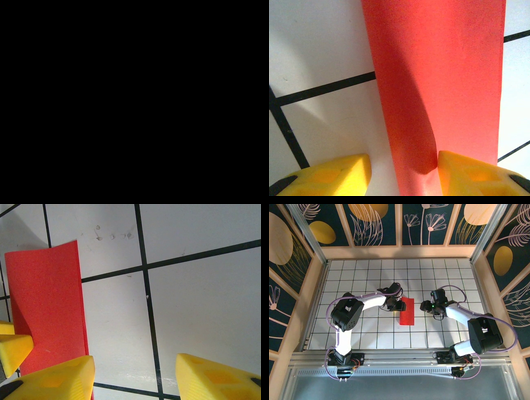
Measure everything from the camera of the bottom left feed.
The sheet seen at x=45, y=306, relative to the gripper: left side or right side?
It's left for the sheet seen at x=45, y=306.
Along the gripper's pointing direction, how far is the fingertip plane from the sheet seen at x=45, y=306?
Approximately 87 millimeters.
